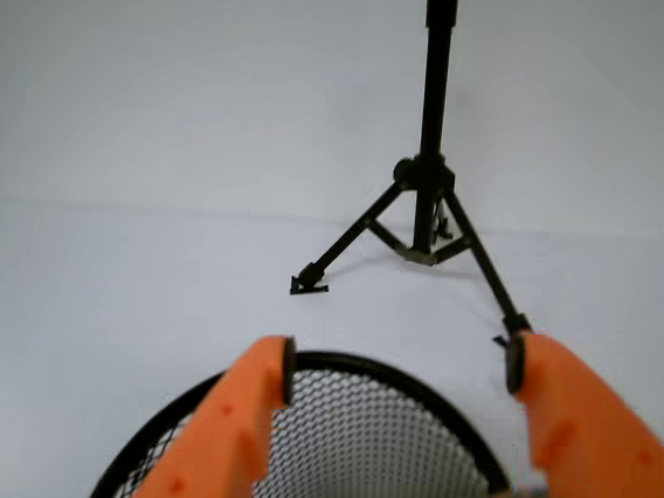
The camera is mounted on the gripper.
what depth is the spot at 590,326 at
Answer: 28.3 cm
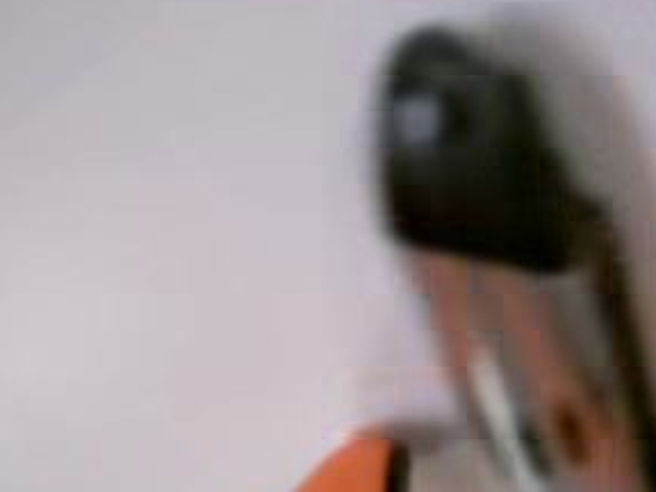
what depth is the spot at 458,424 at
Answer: 13.0 cm
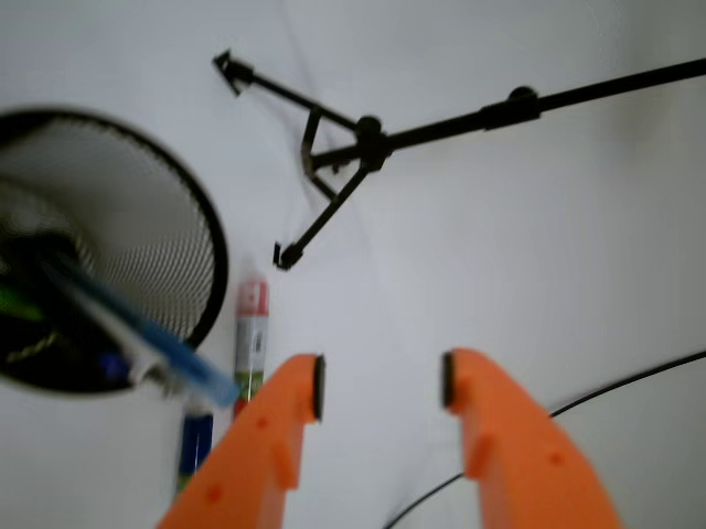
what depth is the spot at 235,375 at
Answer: 28.1 cm
